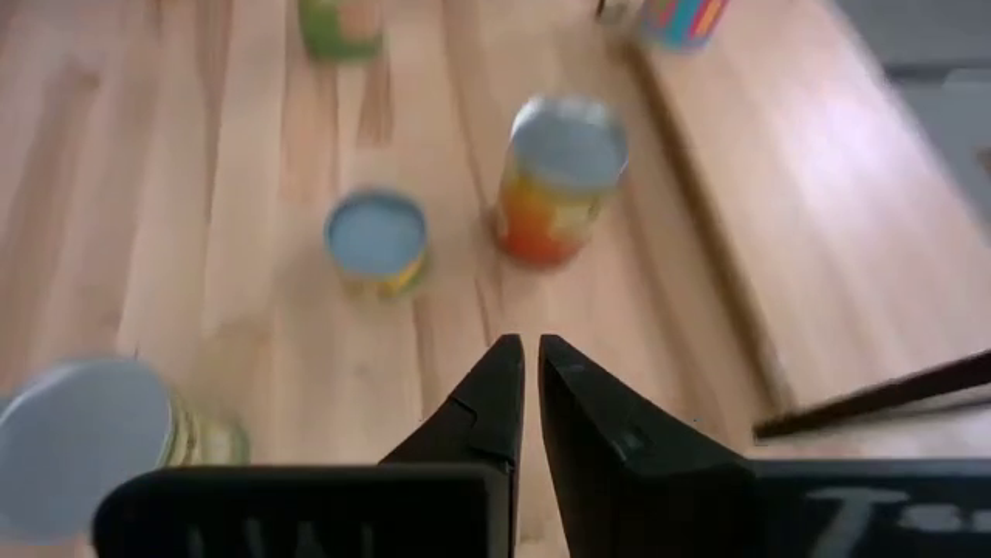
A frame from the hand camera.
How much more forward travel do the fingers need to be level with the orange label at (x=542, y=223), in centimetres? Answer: approximately 19.3 centimetres
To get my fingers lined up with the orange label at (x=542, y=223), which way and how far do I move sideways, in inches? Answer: 0.7 inches to the right
